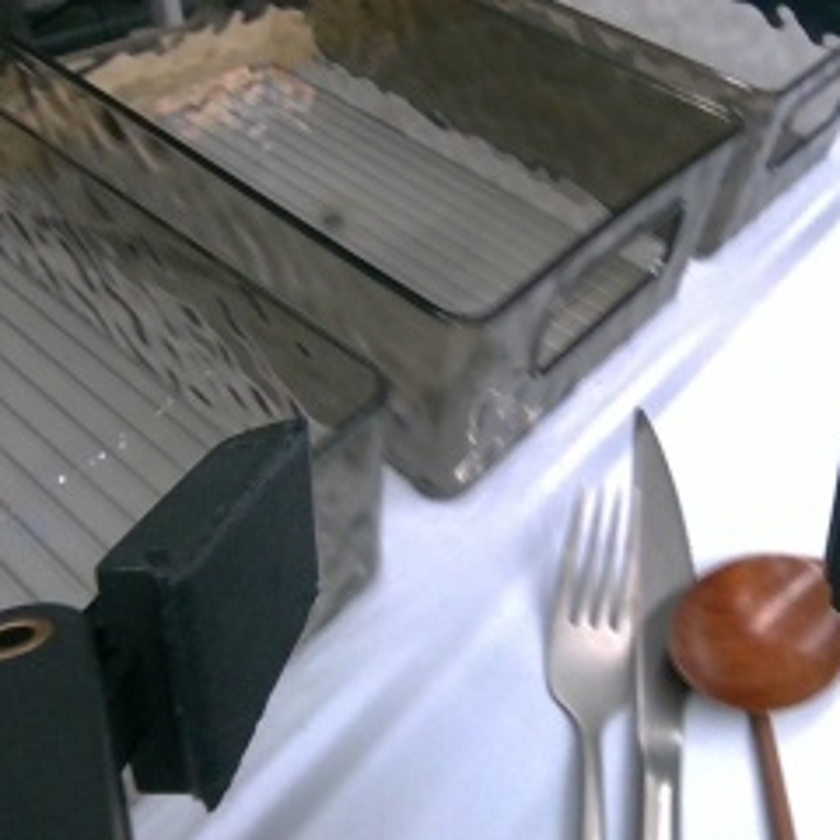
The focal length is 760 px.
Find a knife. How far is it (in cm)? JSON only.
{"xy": [663, 558], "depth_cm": 23.3}
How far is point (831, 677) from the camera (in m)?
0.20
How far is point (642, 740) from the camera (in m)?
0.19
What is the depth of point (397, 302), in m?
0.19
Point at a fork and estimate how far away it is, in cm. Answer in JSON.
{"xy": [593, 624], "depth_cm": 21.6}
